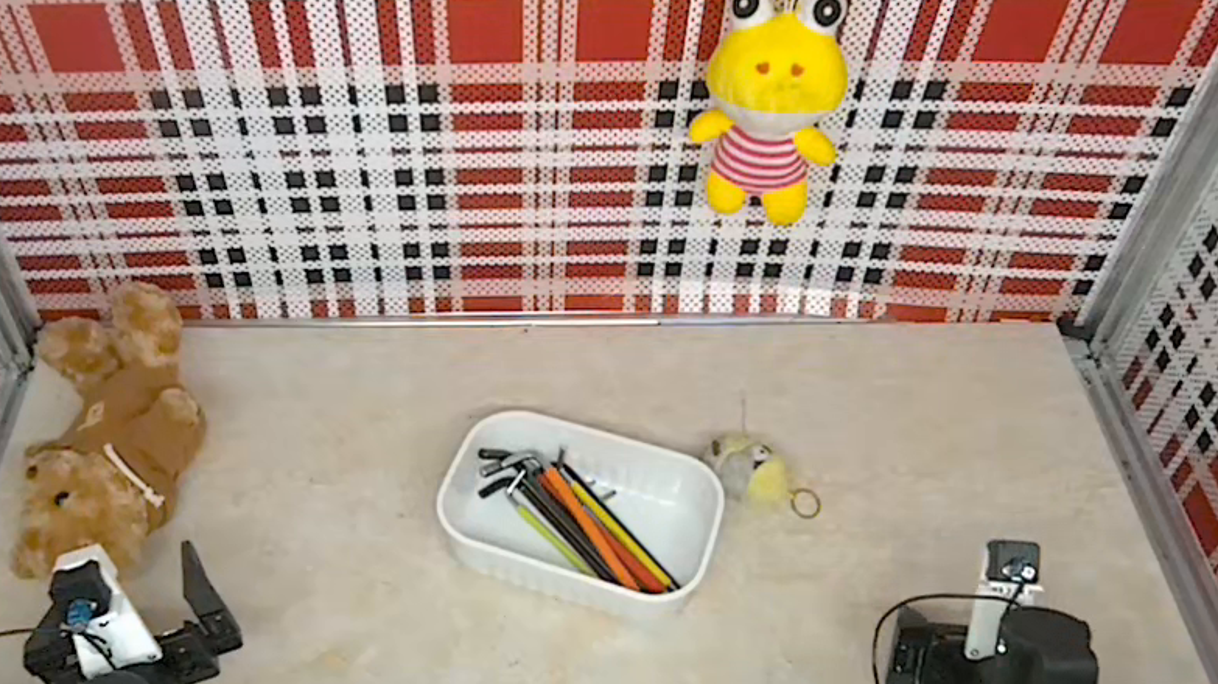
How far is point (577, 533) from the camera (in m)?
1.05
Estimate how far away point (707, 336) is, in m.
1.27
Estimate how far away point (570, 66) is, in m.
1.05
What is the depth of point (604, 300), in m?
1.28
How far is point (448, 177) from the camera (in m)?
1.16
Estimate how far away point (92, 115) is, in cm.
108.5
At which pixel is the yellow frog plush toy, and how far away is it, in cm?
(775, 69), 93.0 cm
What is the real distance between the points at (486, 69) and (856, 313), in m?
0.51
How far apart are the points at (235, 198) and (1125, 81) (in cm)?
86.3
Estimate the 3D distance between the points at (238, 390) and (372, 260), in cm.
20.4
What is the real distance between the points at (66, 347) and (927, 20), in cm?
86.4
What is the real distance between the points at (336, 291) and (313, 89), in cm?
26.9
